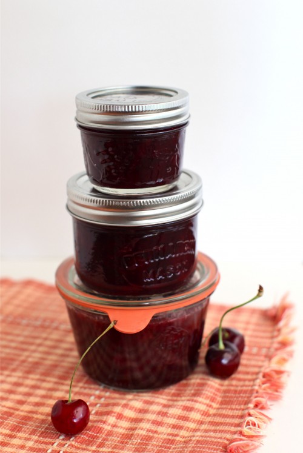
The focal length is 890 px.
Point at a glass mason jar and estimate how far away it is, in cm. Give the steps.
Position in the image: (139, 330)
Edge pixels: (74, 332), (203, 326)
Size in the image = sqrt((203 - 74)^2 + (332 - 326)^2) = 129 px
Real size ≈ 8.6 cm
Depth = focal length * real size / size in the image = 890 * 8.6 / 129 = 59.3 cm
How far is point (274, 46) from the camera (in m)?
0.72
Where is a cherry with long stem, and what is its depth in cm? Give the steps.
Position in the image: (74, 408)
Edge pixels: (63, 433), (113, 321)
Size in the image = sqrt((113 - 63)^2 + (433 - 321)^2) = 123 px
Real size ≈ 7.6 cm
Depth = focal length * real size / size in the image = 890 * 7.6 / 123 = 55.0 cm
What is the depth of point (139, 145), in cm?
55.4
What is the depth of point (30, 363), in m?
0.64
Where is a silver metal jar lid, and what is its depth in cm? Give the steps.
Position in the image: (134, 206)
Edge pixels: (66, 205), (202, 201)
Size in the image = sqrt((202 - 66)^2 + (205 - 201)^2) = 136 px
Real size ≈ 8.7 cm
Depth = focal length * real size / size in the image = 890 * 8.7 / 136 = 56.9 cm
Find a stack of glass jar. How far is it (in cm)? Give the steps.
Position in the image: (136, 241)
Edge pixels: (131, 86), (141, 389)
Size in the image = sqrt((141 - 131)^2 + (389 - 86)^2) = 303 px
Real size ≈ 19.5 cm
Depth = focal length * real size / size in the image = 890 * 19.5 / 303 = 57.3 cm
